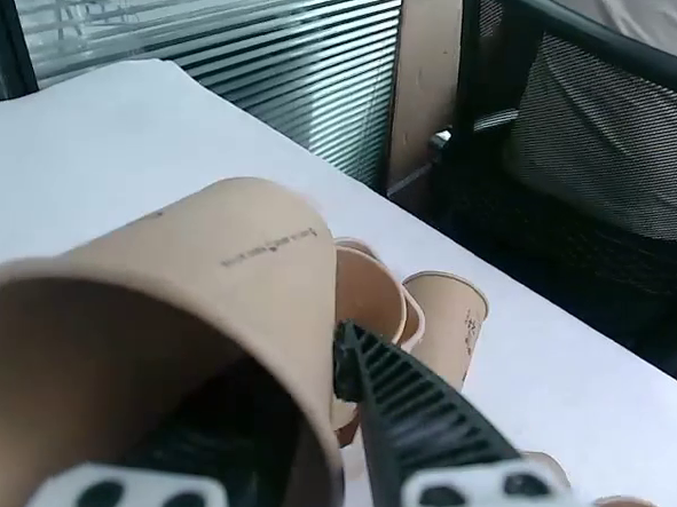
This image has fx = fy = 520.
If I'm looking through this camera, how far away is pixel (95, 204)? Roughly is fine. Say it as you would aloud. fifty-two centimetres
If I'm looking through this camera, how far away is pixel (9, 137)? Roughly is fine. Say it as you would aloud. fifty-seven centimetres
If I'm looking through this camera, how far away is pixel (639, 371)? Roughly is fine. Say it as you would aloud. forty-eight centimetres
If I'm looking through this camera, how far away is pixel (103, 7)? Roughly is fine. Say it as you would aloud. seventy-eight centimetres
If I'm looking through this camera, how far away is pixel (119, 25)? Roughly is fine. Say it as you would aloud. eighty-one centimetres
